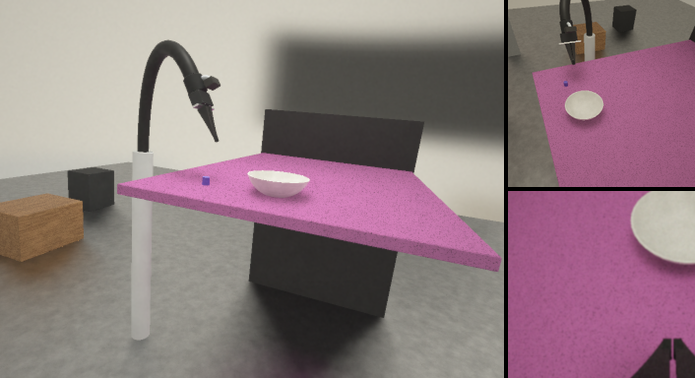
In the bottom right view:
Input: Depth difference? the bowl seen at (x=684, y=224) vs. the point at (x=608, y=354).
Output: 6.0 cm.
Input: Depth difference? the point at (x=623, y=205) vs. the point at (x=687, y=314).
Output: 13.1 cm.
Input: Depth difference? the point at (x=603, y=300) vs. the point at (x=653, y=335).
Output: 4.4 cm.
Input: How far is the point at (x=668, y=245) to the bowl seen at (x=684, y=224)?
Output: 6.0 cm.
